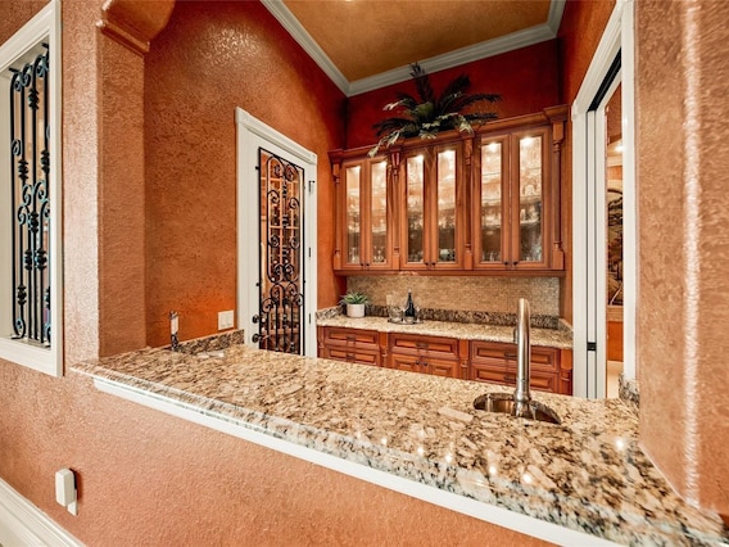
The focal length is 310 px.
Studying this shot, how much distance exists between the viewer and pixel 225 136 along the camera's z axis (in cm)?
206

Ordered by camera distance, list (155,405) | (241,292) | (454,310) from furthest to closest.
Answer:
(454,310)
(241,292)
(155,405)

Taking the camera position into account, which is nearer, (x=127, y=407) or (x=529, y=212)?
(x=127, y=407)

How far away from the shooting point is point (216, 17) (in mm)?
2007

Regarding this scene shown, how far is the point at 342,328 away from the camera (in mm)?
3051

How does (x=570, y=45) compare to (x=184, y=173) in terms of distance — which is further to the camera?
(x=570, y=45)

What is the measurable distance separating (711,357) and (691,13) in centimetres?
50

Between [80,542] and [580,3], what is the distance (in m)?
3.88

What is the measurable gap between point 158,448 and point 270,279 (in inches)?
59.8

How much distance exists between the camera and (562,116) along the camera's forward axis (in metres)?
2.41

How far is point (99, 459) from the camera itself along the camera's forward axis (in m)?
1.28

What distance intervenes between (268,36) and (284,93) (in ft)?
1.29

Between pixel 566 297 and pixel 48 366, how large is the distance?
3.17m

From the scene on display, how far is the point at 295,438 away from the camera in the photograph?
2.20 feet

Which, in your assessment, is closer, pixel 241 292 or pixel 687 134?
pixel 687 134

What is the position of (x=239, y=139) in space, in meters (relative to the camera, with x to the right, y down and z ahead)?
(-0.85, -0.92, 2.15)

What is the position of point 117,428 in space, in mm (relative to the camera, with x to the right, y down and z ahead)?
(-954, 598, 1218)

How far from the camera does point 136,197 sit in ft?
4.53

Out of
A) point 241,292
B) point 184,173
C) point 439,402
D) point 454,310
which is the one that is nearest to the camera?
point 439,402

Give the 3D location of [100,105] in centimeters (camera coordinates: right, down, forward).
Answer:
(-106, -67, 127)

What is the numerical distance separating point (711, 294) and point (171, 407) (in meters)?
1.26

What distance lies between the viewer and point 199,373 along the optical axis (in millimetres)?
1040

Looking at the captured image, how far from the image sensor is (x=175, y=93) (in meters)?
1.75
